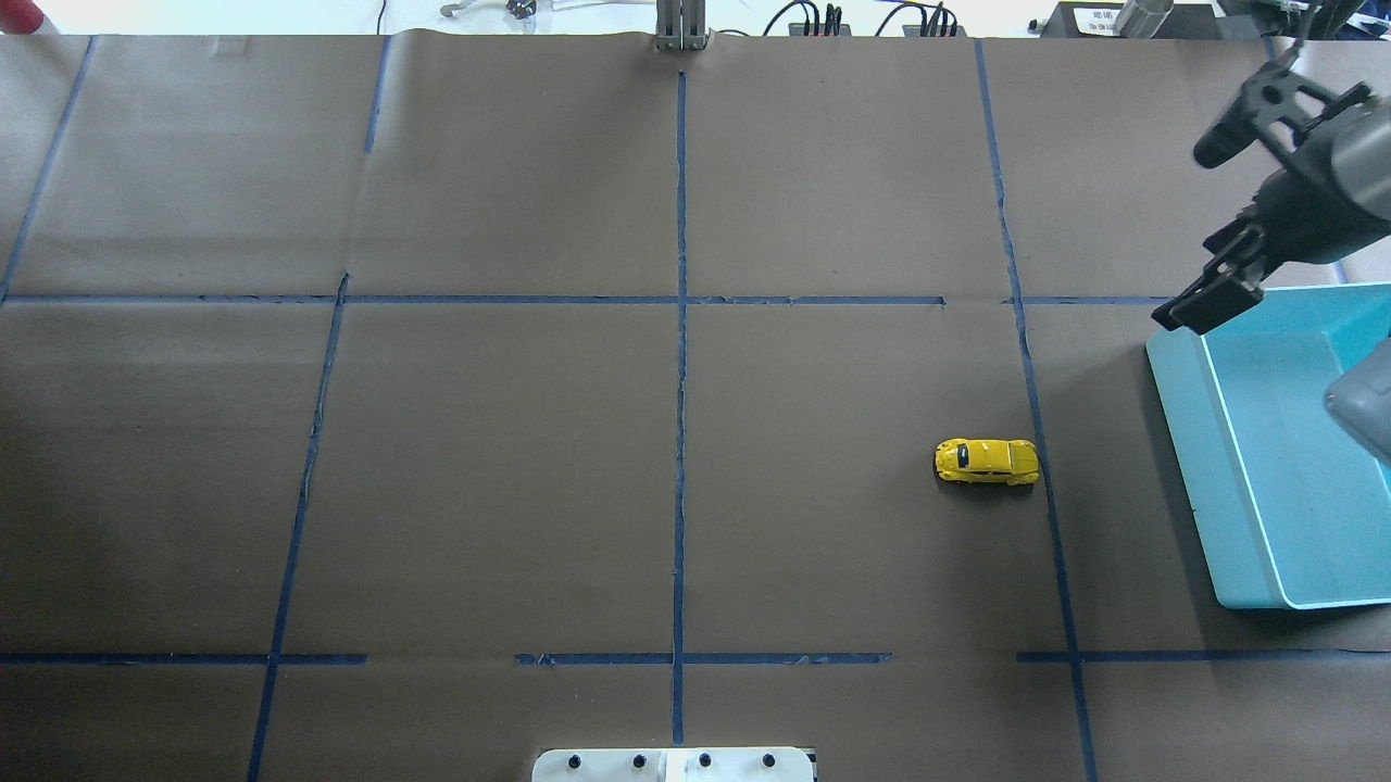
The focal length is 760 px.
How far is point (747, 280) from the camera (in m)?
0.903
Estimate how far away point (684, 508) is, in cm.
81.1
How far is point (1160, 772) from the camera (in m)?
0.727
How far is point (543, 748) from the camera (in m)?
0.724
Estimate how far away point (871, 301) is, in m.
0.898
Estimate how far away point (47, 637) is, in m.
0.759
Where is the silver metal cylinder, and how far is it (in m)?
(1136, 19), 1.077 m
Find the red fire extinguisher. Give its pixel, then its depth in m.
(16, 16), 1.141 m
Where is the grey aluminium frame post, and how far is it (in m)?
(680, 25), 0.991 m
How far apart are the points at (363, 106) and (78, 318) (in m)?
0.416
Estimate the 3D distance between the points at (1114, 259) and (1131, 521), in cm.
32.5
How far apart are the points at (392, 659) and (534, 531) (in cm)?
18.3
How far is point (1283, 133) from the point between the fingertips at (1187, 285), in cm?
17.8
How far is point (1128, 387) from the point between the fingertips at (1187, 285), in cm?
24.4
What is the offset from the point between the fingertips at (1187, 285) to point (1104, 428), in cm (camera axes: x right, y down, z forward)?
3.9, 13.2, 20.4
